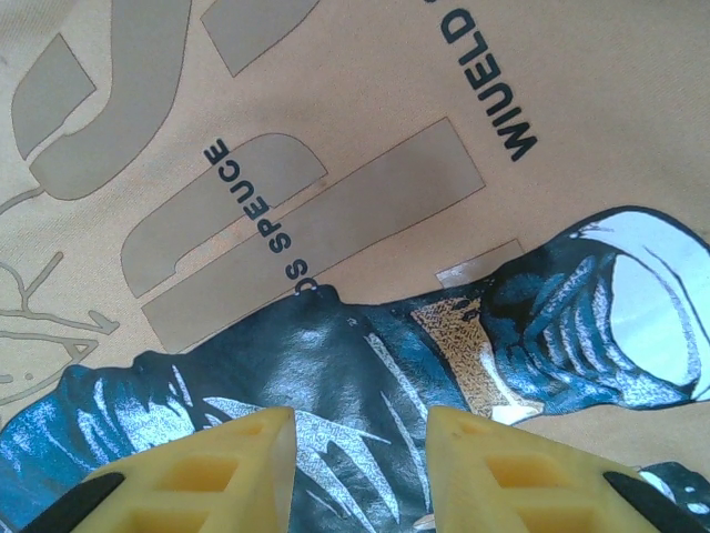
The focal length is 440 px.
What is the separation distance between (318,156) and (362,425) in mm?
73

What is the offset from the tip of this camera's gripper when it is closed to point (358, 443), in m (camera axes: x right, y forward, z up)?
(-0.001, 0.029, -0.016)

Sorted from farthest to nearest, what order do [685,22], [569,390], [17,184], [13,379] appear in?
1. [13,379]
2. [17,184]
3. [569,390]
4. [685,22]

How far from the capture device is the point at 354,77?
0.09 meters

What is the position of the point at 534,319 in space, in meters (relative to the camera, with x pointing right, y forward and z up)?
(0.040, 0.099, -0.013)

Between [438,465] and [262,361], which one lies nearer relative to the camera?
[438,465]

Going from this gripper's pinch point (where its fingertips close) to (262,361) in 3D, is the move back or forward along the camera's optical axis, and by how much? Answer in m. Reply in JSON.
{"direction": "forward", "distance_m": 0.028}

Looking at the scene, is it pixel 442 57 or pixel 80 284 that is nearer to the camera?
pixel 442 57

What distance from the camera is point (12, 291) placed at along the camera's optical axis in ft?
0.45

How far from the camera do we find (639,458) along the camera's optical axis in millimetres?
104

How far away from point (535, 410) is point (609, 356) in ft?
0.07

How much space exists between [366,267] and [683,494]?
0.09m

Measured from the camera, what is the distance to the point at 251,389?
125 mm

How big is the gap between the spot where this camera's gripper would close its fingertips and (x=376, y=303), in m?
0.03

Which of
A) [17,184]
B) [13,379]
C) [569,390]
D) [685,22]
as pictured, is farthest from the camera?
[13,379]

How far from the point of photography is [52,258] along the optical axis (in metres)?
0.13

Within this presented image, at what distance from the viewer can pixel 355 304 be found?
0.11 metres

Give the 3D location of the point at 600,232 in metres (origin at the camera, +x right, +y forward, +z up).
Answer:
(0.051, 0.091, 0.006)

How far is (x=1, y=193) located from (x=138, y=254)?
0.05 meters

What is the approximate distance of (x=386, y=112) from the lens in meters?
0.09

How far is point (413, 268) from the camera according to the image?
103 mm

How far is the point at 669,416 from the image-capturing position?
0.10 metres

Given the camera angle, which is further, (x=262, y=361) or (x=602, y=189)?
(x=262, y=361)

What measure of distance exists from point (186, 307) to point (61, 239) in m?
0.04

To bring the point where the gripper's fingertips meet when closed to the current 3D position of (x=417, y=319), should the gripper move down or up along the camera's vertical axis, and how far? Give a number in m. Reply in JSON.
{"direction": "up", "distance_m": 0.021}

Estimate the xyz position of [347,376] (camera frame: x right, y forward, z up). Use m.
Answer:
(-0.003, 0.116, -0.031)

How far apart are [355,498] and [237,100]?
0.12 meters
